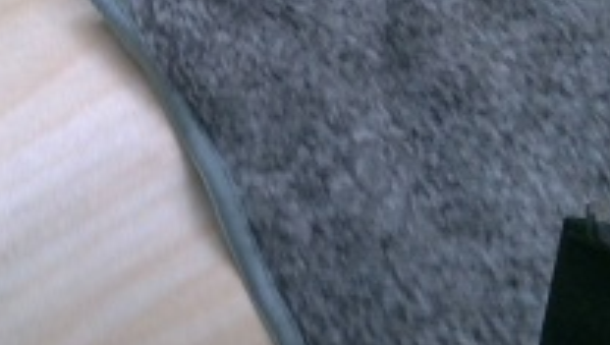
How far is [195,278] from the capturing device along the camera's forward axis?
0.445 ft

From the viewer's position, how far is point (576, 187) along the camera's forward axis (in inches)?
6.82

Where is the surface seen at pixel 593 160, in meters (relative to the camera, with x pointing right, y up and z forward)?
(0.073, 0.003, 0.179)

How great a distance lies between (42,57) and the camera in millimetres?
148

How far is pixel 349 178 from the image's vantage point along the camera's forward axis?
0.16 metres

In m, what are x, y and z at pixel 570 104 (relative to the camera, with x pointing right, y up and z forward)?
(0.069, 0.018, 0.185)

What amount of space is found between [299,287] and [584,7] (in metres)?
0.12

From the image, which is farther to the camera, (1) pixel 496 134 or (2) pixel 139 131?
(1) pixel 496 134

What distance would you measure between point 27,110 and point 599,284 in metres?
0.12

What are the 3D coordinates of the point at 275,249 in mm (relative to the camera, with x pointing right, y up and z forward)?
(-7, -17, 143)

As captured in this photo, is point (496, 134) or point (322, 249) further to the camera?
point (496, 134)

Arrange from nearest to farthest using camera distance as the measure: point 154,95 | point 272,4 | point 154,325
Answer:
point 154,325 < point 154,95 < point 272,4

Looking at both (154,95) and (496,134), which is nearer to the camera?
(154,95)

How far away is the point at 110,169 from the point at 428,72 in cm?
8.7

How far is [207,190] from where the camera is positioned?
0.14 m

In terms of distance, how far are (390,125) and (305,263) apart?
44mm

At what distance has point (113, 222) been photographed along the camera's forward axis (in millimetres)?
136

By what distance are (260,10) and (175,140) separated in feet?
0.15

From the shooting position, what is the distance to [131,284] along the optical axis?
13.1 cm

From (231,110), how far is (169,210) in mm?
30

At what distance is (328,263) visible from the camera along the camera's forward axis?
0.477ft

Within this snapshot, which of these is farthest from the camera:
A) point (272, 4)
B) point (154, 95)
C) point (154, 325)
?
point (272, 4)

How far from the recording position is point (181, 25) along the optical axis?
162mm
